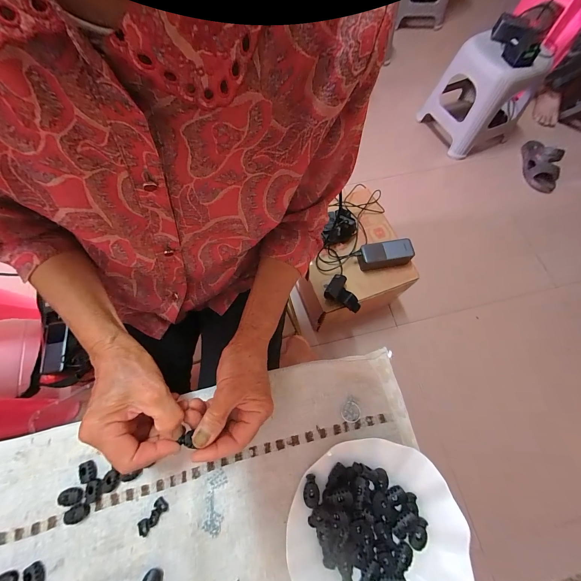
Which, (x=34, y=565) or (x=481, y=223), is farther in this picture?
(x=481, y=223)

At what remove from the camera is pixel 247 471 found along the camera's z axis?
314mm

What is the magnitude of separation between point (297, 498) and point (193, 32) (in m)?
0.397

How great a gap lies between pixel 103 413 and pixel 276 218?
24.4cm

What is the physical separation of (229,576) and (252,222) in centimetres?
37.8

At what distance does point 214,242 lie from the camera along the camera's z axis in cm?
32.2

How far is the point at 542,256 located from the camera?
1008 millimetres

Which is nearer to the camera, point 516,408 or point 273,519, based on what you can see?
point 273,519

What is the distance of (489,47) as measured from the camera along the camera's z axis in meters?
0.926

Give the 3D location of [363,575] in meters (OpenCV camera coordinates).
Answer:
(0.076, 0.295, 0.276)

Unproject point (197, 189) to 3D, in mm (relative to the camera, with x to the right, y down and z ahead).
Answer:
(-88, -96, 252)

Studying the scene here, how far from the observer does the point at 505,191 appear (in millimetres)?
1142

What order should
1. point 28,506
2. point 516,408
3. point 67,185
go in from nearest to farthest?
point 67,185 → point 28,506 → point 516,408

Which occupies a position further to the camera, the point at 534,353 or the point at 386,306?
the point at 534,353

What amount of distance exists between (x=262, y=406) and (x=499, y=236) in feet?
4.287

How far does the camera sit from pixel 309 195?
0.332 metres

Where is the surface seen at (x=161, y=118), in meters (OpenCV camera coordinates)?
(-0.095, -0.127, 0.196)

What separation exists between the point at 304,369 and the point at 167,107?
0.303 meters

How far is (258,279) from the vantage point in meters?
0.361

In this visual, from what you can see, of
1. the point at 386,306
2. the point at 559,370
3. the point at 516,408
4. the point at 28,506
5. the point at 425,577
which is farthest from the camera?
the point at 516,408

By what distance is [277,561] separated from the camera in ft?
0.934

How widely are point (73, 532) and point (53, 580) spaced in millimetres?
40

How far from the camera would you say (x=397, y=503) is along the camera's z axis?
0.296 metres
